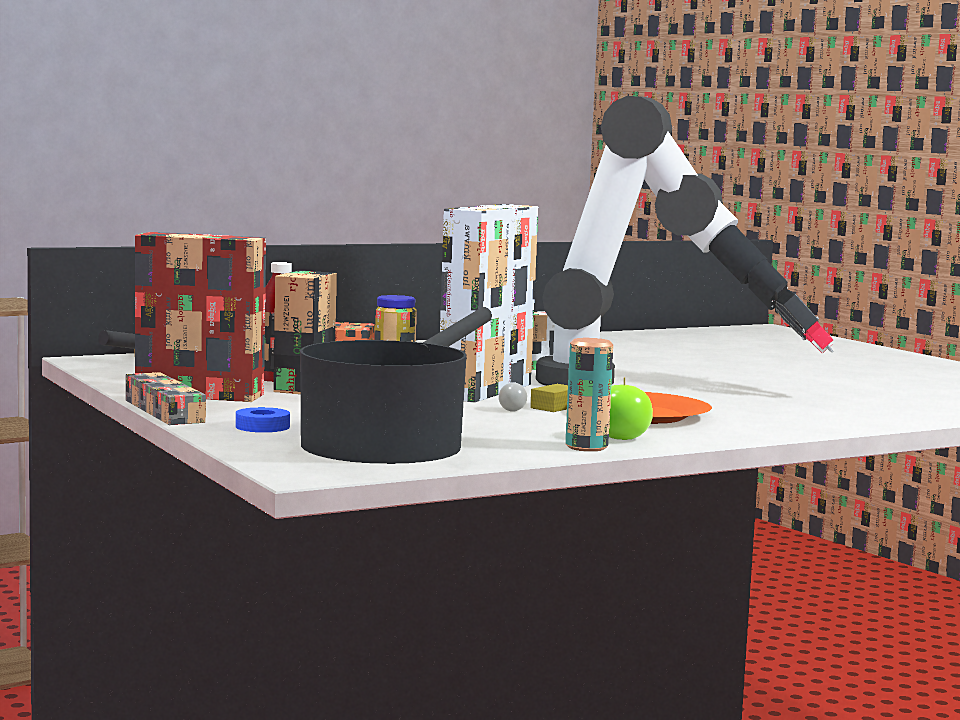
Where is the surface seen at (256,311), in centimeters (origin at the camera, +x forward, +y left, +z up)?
(213.6, 30.6, 6.6)

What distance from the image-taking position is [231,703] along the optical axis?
2733mm

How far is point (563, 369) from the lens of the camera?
233.1cm

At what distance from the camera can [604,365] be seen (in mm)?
1888

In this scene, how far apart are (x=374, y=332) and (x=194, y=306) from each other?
0.52 meters

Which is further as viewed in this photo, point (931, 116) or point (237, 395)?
point (931, 116)

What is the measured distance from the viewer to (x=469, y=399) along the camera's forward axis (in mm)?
2200

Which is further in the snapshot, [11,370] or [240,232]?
[240,232]

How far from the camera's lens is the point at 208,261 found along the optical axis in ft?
6.95

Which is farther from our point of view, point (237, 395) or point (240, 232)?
point (240, 232)

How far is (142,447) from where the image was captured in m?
2.58

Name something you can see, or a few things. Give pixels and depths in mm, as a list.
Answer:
- box (549, 398): 2148 mm

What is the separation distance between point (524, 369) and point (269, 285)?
39.9 cm

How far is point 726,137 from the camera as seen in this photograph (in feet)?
17.55

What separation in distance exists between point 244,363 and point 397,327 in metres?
0.41

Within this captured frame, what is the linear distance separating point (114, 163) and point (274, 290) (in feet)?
8.77

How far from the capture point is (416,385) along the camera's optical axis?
70.51 inches

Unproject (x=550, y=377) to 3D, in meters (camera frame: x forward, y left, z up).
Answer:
(2.344, -0.106, -0.026)
